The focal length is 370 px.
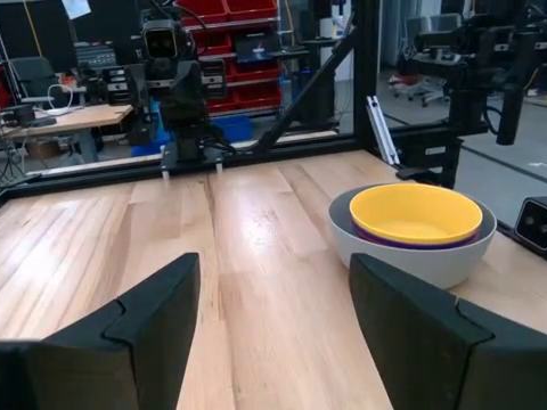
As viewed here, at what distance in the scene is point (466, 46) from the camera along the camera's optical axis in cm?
70.5

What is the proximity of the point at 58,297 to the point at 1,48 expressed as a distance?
14.189 ft

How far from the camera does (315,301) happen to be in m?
0.36

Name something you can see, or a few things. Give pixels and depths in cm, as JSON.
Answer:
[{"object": "yellow bowl", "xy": [415, 213], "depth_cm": 41.2}]

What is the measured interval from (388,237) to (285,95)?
14.746ft

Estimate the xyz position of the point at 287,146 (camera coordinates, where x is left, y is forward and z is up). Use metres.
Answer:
(-0.028, 0.797, 0.126)

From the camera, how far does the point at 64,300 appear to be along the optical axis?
1.246ft

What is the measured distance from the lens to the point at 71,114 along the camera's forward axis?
2230mm

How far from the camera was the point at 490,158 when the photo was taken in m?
2.93

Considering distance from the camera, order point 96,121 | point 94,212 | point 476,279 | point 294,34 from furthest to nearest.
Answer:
point 294,34, point 96,121, point 94,212, point 476,279

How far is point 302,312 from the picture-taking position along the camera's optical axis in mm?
345

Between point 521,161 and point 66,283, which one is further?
point 521,161

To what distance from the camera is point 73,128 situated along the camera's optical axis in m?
1.96

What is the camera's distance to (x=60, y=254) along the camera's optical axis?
0.47 meters

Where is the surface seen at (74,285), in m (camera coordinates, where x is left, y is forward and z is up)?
(0.229, 0.404, -0.092)

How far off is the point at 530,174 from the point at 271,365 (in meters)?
2.89

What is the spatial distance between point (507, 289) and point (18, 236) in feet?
2.08

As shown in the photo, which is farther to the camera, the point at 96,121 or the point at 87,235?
the point at 96,121
